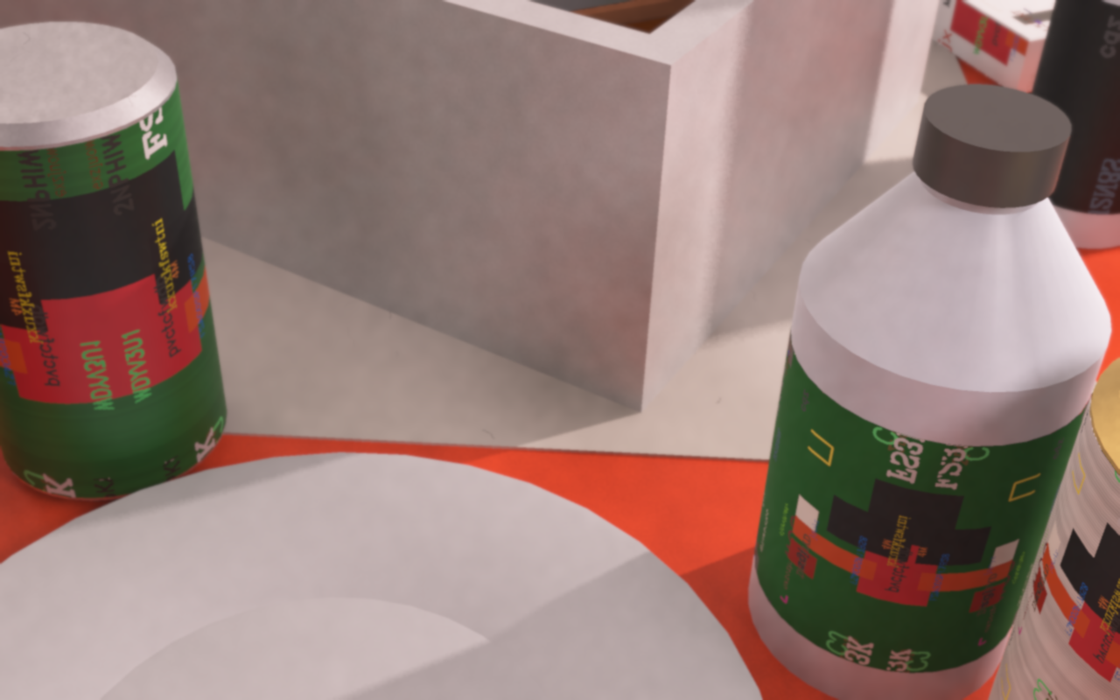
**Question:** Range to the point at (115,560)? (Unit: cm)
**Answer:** roughly 36.6 centimeters

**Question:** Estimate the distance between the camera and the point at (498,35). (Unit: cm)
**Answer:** roughly 39.1 centimeters

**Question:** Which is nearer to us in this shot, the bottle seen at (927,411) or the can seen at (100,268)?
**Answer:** the bottle

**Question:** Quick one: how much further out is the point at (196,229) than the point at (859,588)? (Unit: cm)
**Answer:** roughly 5.1 centimeters

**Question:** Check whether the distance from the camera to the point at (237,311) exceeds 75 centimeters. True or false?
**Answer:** false

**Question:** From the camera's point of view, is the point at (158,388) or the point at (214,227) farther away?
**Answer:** the point at (214,227)

